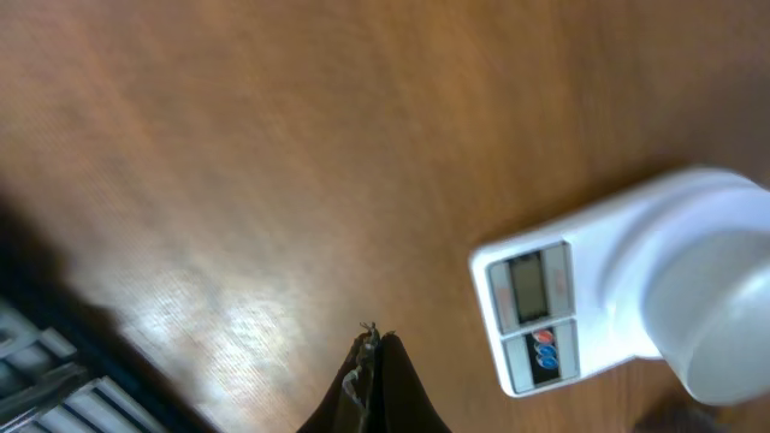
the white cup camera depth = 22.0 centimetres
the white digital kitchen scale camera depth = 25.0 centimetres
